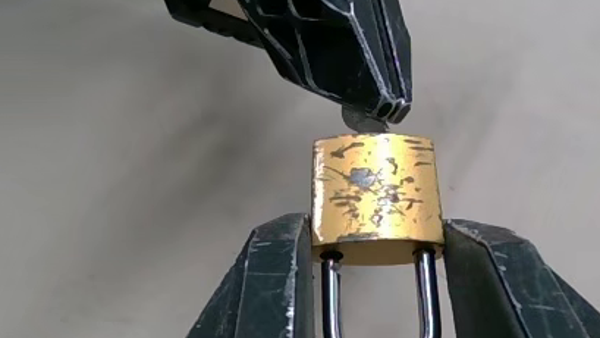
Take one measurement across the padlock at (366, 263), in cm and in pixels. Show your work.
Physical size ≈ 2.0 cm
Edge pixels: (321, 266), (434, 259)
Apparent size = √((434 − 321)² + (266 − 259)²) = 113 px
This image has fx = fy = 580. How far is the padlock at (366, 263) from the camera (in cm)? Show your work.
Distance from the camera = focal length × physical size / apparent size = 580 × 2.0 / 113 = 10.3 cm
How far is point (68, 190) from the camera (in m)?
0.202
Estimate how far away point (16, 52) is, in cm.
23.7
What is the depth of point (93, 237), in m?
0.193
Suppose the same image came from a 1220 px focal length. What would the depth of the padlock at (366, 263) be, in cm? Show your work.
Distance from the camera = focal length × physical size / apparent size = 1220 × 2.0 / 113 = 21.6 cm
